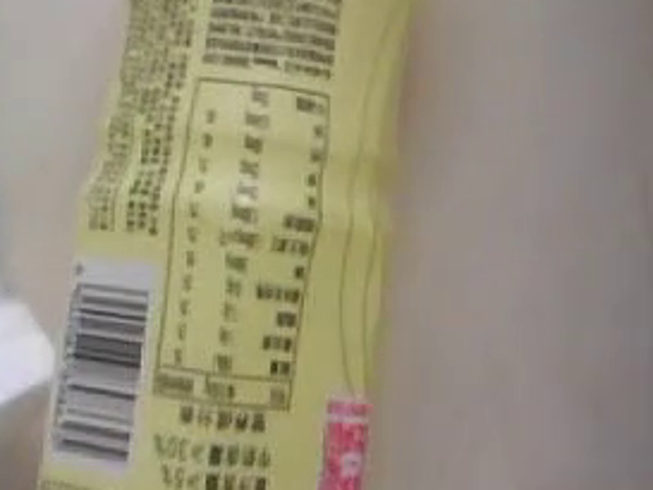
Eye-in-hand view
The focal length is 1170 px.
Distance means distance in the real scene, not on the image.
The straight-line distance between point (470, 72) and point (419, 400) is 7.2 cm.
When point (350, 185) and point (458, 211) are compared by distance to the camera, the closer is point (350, 185).
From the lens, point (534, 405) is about 25.0 cm away.
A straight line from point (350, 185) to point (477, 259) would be 5.6 cm long.
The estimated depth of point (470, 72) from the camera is 26.1 cm.
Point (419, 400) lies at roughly 25.3 cm from the camera.
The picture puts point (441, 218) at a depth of 25.7 cm.
